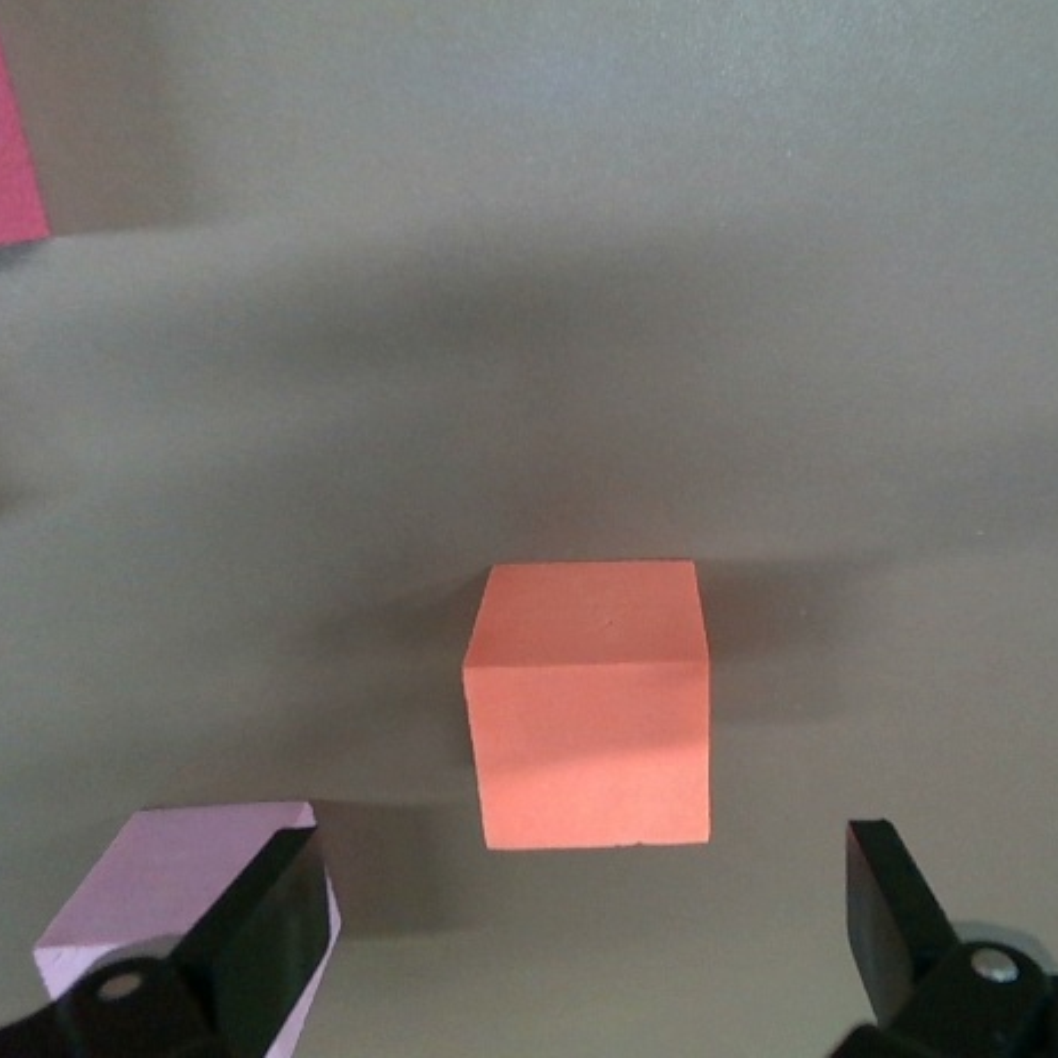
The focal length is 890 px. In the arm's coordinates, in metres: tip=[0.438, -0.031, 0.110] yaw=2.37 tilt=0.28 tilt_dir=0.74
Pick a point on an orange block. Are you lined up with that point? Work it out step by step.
Orange block: pixel (588, 652)
Going straight down, the gripper lands at: (607, 636)
Offset right in the image ≈ -0.004 m
Offset up in the image ≈ -0.001 m
Image right, in the arm's axes = (cos(yaw), sin(yaw)) = (cos(2.37), sin(2.37)) = (-0.717, 0.697)
Image up, in the arm's axes = (-sin(yaw), cos(yaw)) = (-0.697, -0.717)
Move = offset right × image right + offset up × image up = -0.004 × (-0.717, 0.697) + (-0.001) × (-0.697, -0.717) = (0.004, -0.002) m
Goal = tip + move = (0.438, -0.031) + (0.004, -0.002) = (0.442, -0.033) m
Length of the move = √(0.004² + (-0.002)²) = 0.004 m
Lined up (within 0.02 m)? 0.004 < 0.02, so yes
